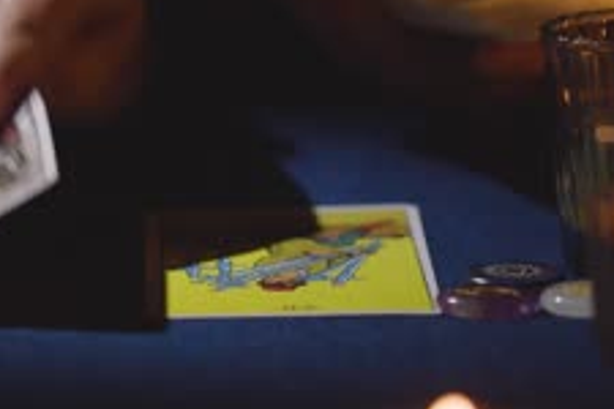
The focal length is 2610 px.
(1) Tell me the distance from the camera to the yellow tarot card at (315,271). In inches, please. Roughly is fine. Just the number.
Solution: 27
